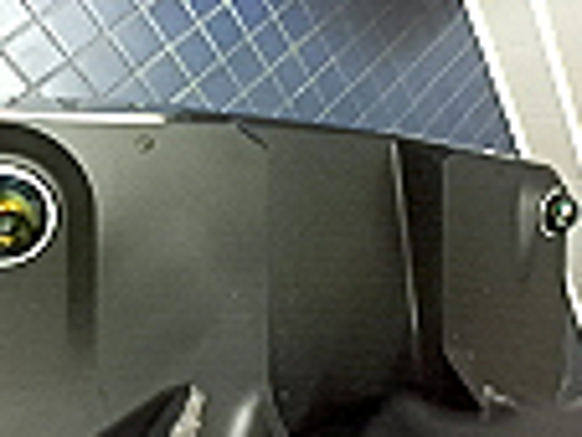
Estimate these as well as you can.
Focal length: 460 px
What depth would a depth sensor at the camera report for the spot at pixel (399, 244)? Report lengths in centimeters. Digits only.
46.3
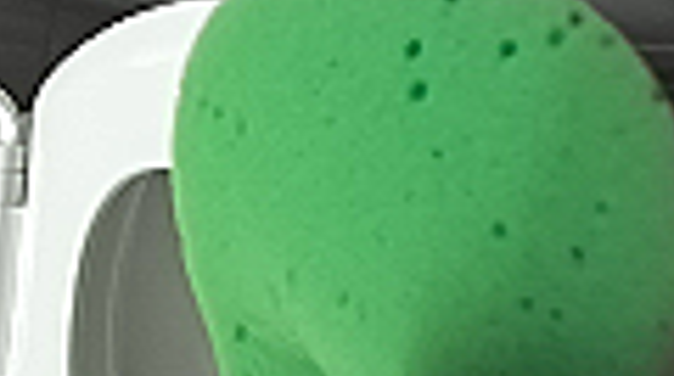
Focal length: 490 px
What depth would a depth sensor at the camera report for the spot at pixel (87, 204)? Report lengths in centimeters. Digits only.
31.0
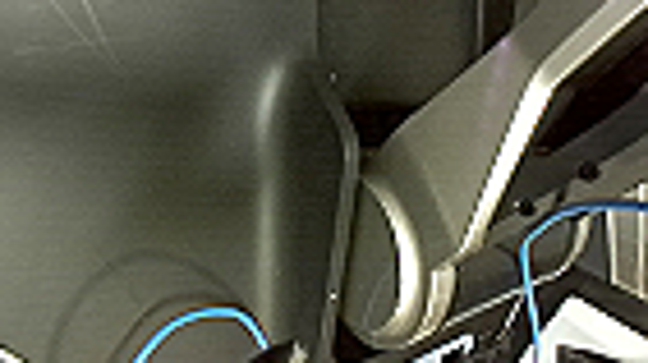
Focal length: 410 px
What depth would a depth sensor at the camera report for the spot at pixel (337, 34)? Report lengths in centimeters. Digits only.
28.7
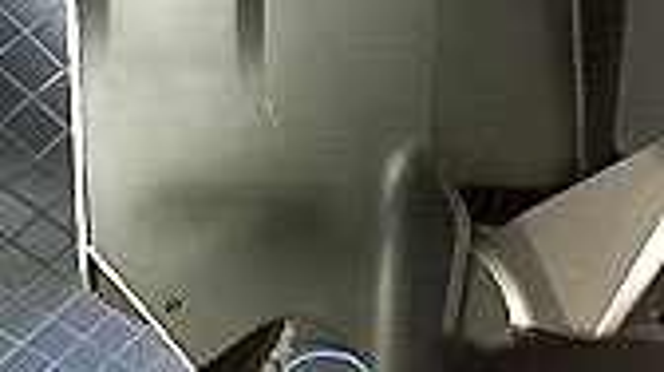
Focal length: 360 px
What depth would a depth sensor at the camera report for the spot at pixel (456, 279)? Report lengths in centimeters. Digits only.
22.8
